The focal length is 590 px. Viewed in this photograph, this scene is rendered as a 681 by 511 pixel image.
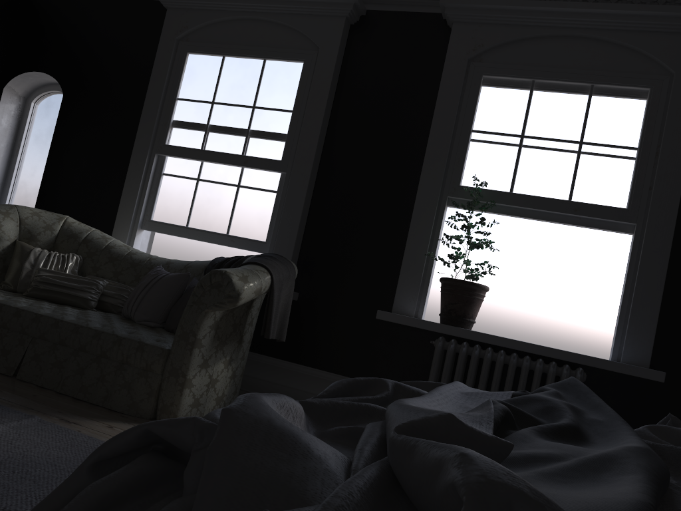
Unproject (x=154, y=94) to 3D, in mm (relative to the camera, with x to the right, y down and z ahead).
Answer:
(-1760, -1638, 5582)

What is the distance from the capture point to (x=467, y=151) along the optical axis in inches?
183

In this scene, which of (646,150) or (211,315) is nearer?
(211,315)

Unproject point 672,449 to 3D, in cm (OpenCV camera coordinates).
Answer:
(80, 44, 143)

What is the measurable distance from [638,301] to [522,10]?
7.75 feet

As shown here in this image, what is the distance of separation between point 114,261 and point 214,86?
73.5 inches

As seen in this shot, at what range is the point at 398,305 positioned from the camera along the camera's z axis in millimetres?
4613

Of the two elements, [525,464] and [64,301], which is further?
[64,301]

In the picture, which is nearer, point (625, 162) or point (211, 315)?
point (211, 315)

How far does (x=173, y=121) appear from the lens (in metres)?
5.55

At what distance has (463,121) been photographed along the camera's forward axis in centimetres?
468

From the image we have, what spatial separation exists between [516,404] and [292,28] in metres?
4.61

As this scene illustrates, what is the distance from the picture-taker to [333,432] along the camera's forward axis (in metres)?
1.04

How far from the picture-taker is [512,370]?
406 centimetres

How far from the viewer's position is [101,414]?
3.30m

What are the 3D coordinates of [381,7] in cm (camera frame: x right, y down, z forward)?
(36, -226, 514)

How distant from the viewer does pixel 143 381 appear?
137 inches

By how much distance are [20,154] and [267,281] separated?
4.56 metres

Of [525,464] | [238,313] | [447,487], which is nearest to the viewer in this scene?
[447,487]

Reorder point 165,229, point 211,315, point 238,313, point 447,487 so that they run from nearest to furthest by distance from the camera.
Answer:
1. point 447,487
2. point 211,315
3. point 238,313
4. point 165,229

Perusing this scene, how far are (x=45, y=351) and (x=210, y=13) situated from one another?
3470 millimetres

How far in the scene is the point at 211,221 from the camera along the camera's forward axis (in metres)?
5.35

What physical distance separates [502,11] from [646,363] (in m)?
2.83
